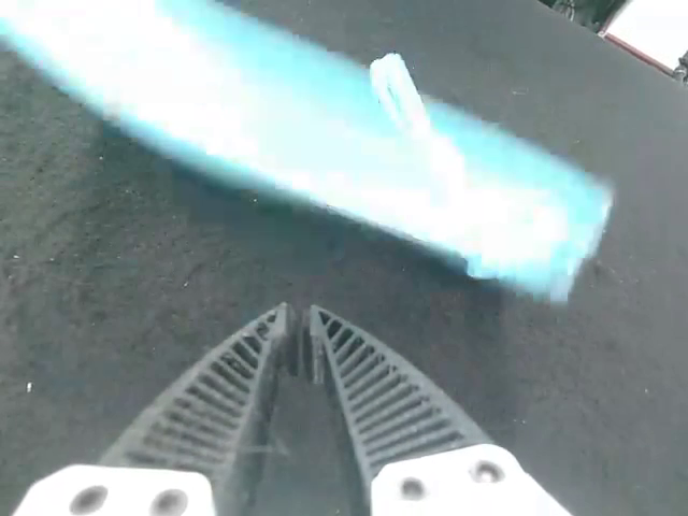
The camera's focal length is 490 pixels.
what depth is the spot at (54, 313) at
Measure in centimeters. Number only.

20.7

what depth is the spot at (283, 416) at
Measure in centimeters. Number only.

20.6

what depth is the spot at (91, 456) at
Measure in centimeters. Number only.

18.7

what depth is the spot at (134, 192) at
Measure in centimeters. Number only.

23.7

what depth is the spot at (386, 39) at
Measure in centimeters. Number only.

31.4

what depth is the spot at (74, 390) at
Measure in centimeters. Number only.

19.6

